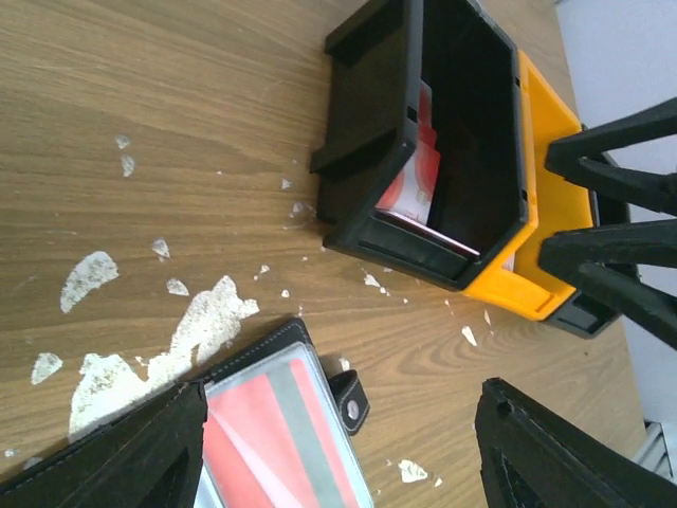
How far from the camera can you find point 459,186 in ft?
0.98

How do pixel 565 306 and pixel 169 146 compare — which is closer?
pixel 169 146

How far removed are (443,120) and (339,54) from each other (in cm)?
10.1

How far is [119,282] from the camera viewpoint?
17.2cm

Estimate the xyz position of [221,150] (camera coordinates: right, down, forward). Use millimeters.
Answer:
(-60, -56, 214)

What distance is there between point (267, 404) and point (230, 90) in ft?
0.54

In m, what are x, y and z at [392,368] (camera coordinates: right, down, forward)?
(0.036, 0.072, 0.270)

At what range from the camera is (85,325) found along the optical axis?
161 mm

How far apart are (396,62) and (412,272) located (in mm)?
117

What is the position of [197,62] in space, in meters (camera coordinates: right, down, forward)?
(-0.072, -0.101, 0.214)

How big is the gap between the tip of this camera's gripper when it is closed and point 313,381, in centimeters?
9.9

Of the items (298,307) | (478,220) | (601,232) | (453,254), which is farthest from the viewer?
(478,220)

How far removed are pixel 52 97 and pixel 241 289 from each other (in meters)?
0.11

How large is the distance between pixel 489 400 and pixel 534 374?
0.35m

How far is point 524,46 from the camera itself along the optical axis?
536 mm

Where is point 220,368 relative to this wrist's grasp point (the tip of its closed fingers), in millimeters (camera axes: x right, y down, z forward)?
(-53, 15, 91)

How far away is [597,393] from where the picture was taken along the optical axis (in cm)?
49.4

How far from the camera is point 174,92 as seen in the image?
0.20 meters

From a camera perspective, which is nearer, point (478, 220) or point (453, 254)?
point (453, 254)

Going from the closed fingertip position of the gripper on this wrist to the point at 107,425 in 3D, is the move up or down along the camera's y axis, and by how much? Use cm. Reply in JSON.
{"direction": "down", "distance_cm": 3.1}

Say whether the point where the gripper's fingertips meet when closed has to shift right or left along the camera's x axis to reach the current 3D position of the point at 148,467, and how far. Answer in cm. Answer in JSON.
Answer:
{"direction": "left", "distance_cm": 3.3}

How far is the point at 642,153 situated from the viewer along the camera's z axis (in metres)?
0.62

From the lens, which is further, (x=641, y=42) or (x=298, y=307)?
(x=641, y=42)

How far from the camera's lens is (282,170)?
239mm

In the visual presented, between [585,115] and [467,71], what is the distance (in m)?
0.49

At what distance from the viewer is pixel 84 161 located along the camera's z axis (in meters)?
0.17

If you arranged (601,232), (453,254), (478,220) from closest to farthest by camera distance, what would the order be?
(601,232), (453,254), (478,220)
